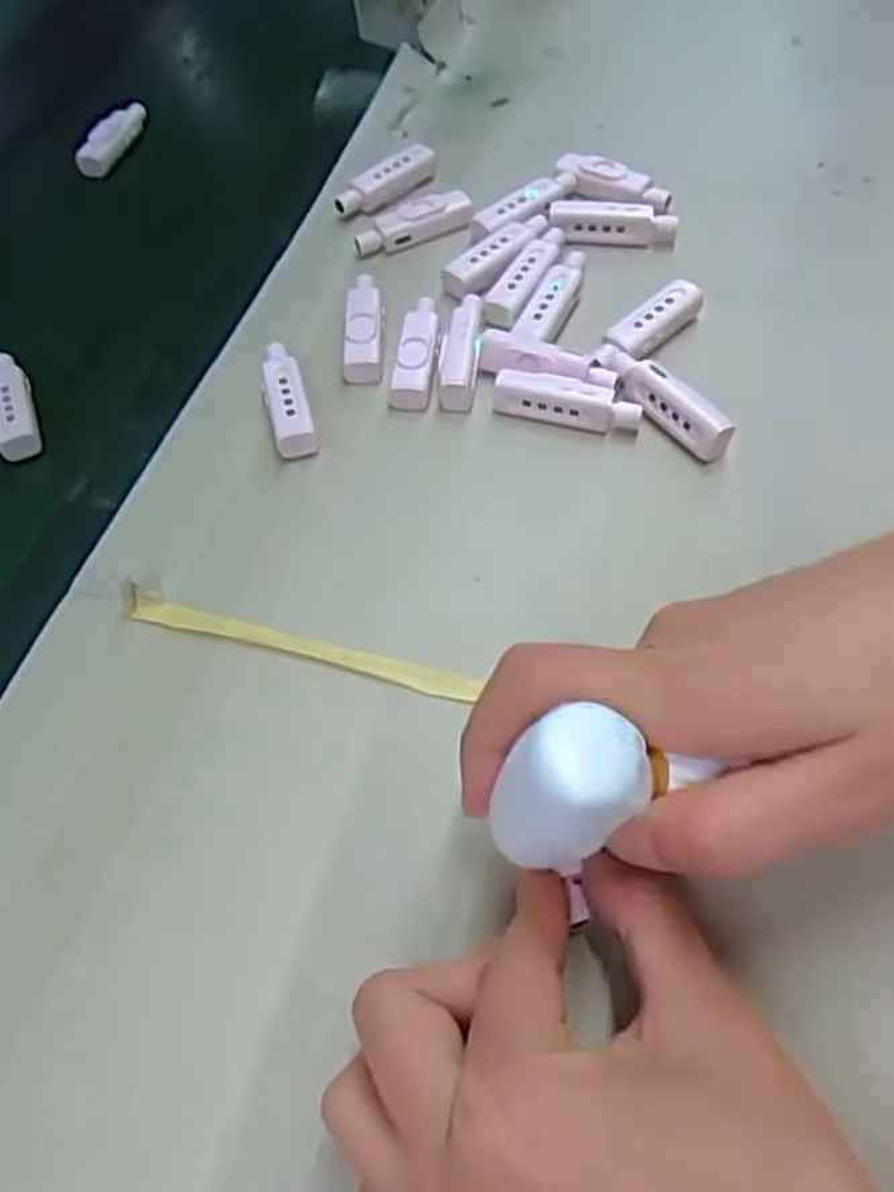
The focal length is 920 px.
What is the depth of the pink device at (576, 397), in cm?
35.3
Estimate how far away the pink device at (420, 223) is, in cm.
42.2
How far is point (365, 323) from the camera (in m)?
0.38
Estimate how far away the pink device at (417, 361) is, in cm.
37.7
